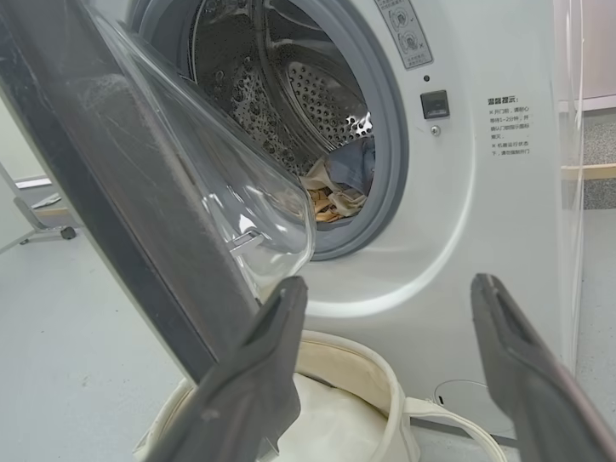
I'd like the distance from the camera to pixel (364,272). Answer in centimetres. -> 52 cm
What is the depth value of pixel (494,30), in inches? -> 11 in
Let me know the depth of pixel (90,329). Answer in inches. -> 53 in
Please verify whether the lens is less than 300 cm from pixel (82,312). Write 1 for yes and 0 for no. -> 1
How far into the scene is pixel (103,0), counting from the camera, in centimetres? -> 48 cm
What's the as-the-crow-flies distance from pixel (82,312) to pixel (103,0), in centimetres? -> 120 cm
